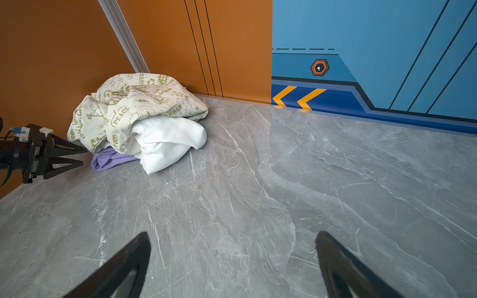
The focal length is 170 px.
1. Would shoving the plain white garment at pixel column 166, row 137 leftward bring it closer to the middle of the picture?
No
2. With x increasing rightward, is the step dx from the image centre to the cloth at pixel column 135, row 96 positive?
No
